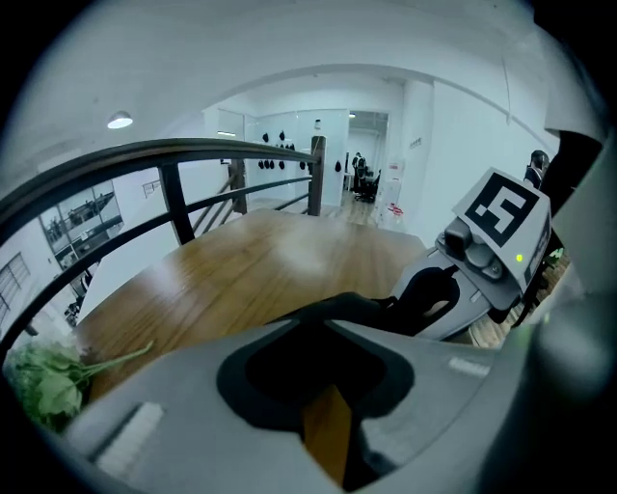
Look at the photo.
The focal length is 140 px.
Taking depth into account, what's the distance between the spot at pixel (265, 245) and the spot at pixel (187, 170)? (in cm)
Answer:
I get 207.6 centimeters.
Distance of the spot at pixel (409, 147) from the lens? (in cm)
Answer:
About 184.8 centimeters from the camera.
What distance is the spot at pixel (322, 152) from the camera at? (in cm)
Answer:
About 161.7 centimeters.
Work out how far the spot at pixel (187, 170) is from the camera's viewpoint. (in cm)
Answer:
Roughly 139.2 centimeters from the viewpoint.
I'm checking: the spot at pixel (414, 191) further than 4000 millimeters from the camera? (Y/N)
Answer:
N
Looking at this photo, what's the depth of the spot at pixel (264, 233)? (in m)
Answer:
Maybe 0.378 meters.
